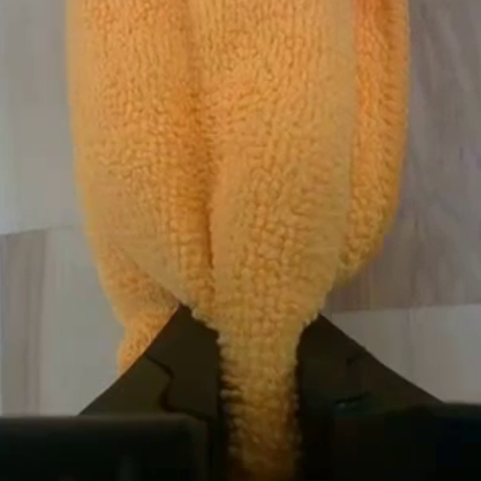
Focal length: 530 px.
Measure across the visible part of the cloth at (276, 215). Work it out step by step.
Physical span ≈ 5.8 cm
Endpoints: (86, 215), (392, 215)
Span in the image = 392 − 86 = 306 px
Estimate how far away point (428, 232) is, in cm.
11.5
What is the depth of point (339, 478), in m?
0.062
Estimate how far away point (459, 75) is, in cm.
11.7
